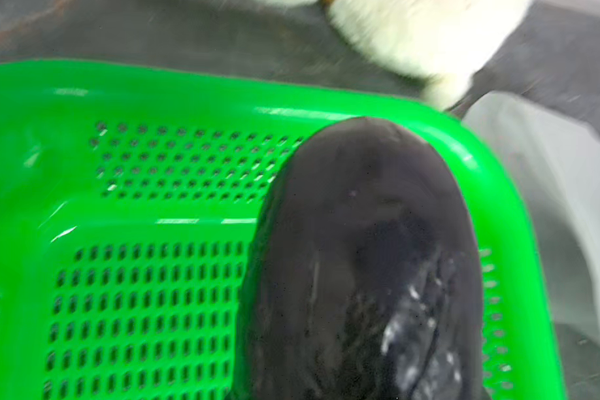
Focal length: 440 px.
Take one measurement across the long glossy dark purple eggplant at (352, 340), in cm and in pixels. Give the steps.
Physical size ≈ 4.2 cm
Edge pixels: (237, 340), (480, 342)
Apparent size = √((480 - 237)² + (342 - 340)²) = 243 px
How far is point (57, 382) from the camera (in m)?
0.20
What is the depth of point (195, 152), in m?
0.20
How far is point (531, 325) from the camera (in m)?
0.20
